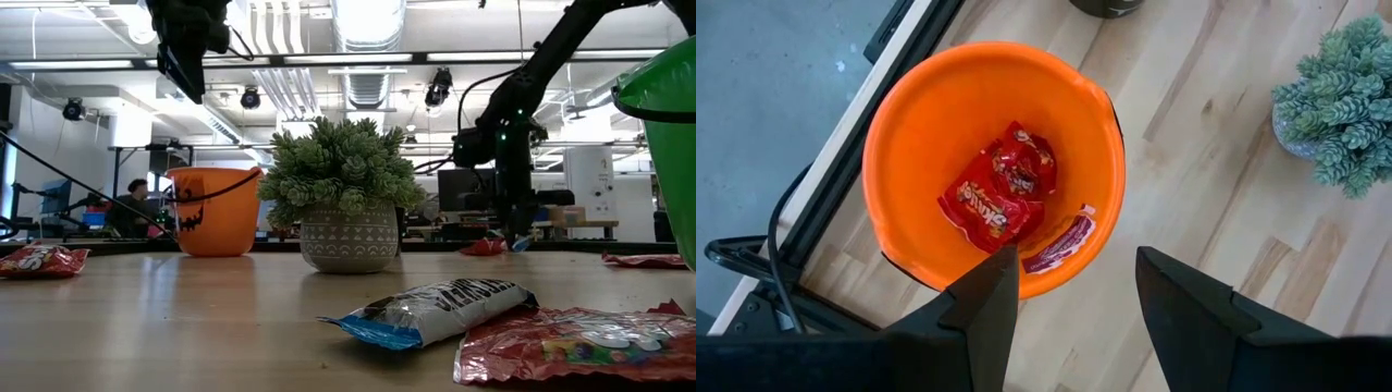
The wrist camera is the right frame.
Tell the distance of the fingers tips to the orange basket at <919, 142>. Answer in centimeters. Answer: 18.9 cm
